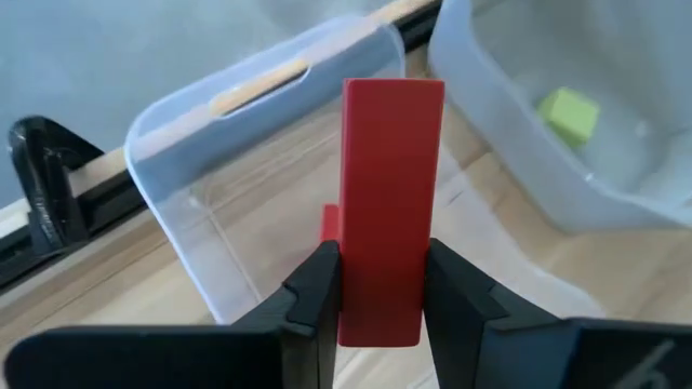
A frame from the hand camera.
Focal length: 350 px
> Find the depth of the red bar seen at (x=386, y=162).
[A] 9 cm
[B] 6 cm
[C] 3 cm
[A] 9 cm
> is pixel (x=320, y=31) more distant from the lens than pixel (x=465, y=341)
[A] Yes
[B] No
[A] Yes
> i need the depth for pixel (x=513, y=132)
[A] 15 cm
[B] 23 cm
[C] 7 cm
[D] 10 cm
[B] 23 cm
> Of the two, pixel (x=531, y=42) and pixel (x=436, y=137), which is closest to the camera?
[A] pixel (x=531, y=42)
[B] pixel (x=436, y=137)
[B] pixel (x=436, y=137)
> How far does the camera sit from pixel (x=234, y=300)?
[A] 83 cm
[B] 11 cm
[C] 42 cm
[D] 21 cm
[D] 21 cm
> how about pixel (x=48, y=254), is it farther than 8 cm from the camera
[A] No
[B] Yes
[B] Yes
